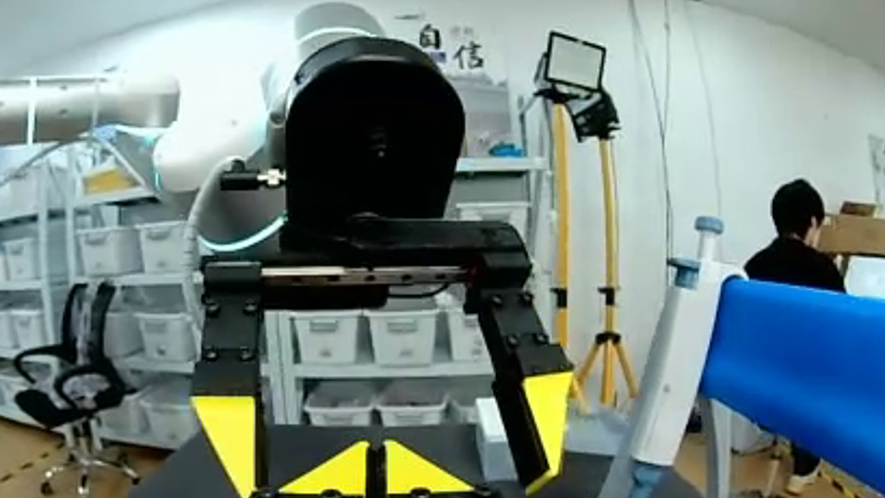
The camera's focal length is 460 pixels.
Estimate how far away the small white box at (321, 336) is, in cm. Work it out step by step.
True span ≈ 25.6 cm
Endpoints: (297, 336), (358, 336)
Span in pixels = 358 - 297 = 61 px
Depth = focal length × true span / span in pixels = 460 × 25.6 / 61 = 193.0 cm
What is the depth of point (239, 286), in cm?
16.4
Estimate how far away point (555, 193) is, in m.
1.669
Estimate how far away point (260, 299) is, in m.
0.168
